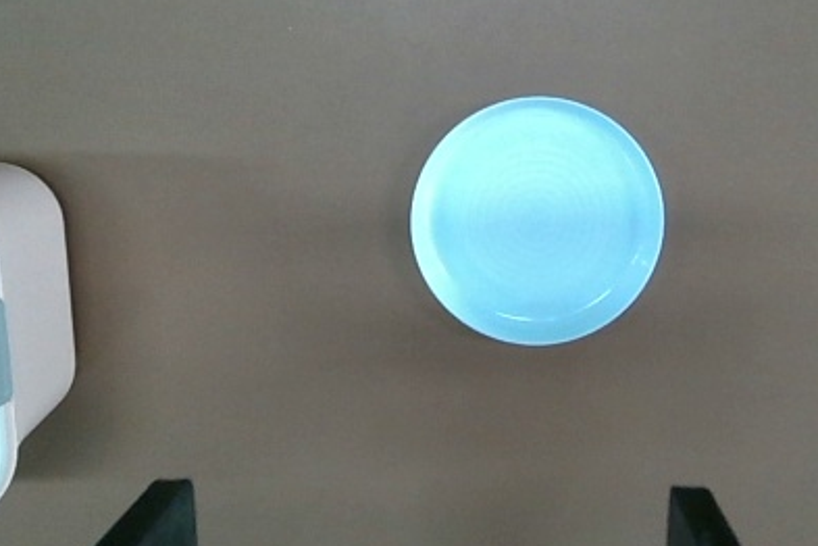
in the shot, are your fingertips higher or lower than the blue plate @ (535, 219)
Lower

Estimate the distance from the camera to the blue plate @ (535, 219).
23.6 inches

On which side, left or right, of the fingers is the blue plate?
Right

